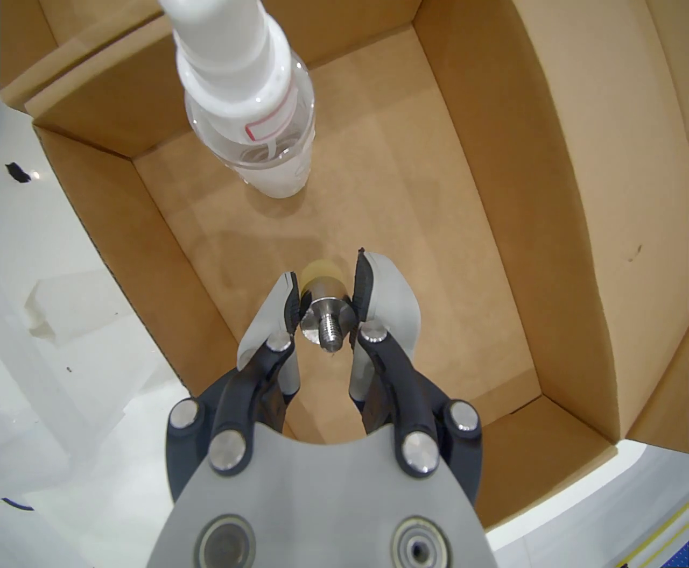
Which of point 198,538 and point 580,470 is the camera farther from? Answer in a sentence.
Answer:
Point 580,470 lies farther out.
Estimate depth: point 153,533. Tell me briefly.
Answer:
Looks like 21.3 cm.
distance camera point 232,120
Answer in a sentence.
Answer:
That's 6.1 cm.
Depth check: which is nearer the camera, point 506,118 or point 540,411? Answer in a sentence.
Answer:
The closer one is point 506,118.
